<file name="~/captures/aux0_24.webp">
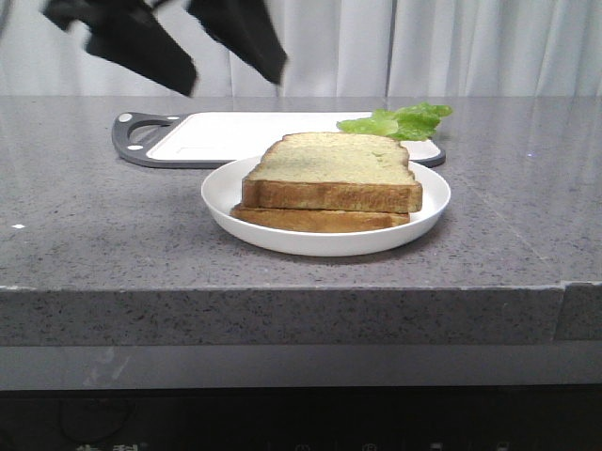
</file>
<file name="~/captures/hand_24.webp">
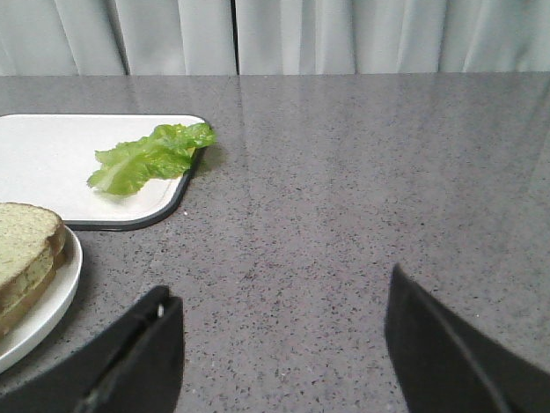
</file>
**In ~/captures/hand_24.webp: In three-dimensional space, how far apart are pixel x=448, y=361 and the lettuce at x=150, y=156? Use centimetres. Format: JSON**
{"estimate_cm": 43.8}

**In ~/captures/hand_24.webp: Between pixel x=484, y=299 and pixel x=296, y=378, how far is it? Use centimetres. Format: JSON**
{"estimate_cm": 15.5}

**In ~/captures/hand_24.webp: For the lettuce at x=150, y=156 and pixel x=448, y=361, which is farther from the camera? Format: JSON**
{"estimate": "lettuce at x=150, y=156"}

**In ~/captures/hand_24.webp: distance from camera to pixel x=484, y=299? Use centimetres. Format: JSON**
{"estimate_cm": 32.5}

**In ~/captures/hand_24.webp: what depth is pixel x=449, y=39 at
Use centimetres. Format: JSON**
{"estimate_cm": 70.6}

